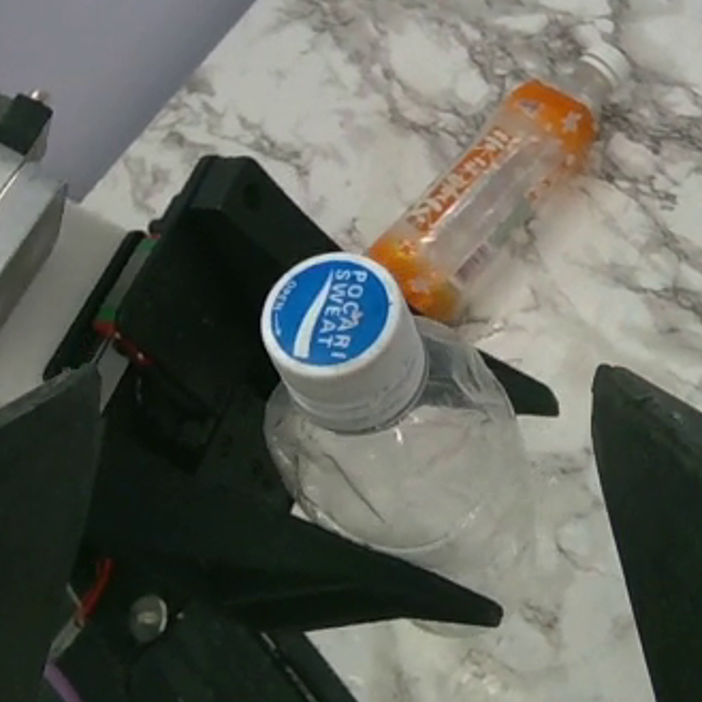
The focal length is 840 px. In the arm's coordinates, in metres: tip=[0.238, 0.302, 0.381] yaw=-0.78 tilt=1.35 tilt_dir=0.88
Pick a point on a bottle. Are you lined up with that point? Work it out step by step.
Bottle: pixel (391, 423)
Where the gripper would land, going straight down: (440, 455)
Error right in the image ≈ -0.005 m
Error up in the image ≈ 0.004 m
Image right, in the arm's axes = (cos(yaw), sin(yaw)) = (cos(-0.78), sin(-0.78)) = (0.711, -0.703)
Image up, in the arm's axes = (-sin(yaw), cos(yaw)) = (0.703, 0.711)
Move = error right × image right + error up × image up = -0.005 × (0.711, -0.703) + 0.004 × (0.703, 0.711) = (-0.001, 0.006) m
New position = tip + move = (0.238, 0.302) + (-0.001, 0.006) = (0.237, 0.308) m
Length of the move = √((-0.001)² + 0.006²) = 0.006 m
Lined up (within 0.02 m)? 0.006 < 0.02, so yes
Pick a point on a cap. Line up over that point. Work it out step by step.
Cap: pixel (338, 327)
Where the gripper would land, going straight down: (440, 455)
Error right in the image ≈ -0.005 m
Error up in the image ≈ 0.016 m
Image right, in the arm's axes = (cos(yaw), sin(yaw)) = (cos(-0.78), sin(-0.78)) = (0.711, -0.703)
Image up, in the arm's axes = (-sin(yaw), cos(yaw)) = (0.703, 0.711)
Move = error right × image right + error up × image up = -0.005 × (0.711, -0.703) + 0.016 × (0.703, 0.711) = (0.008, 0.015) m
New position = tip + move = (0.238, 0.302) + (0.008, 0.015) = (0.246, 0.317) m
Length of the move = √(0.008² + 0.015²) = 0.017 m
Lined up to begin with (within 0.02 m)? 0.017 < 0.02, so yes
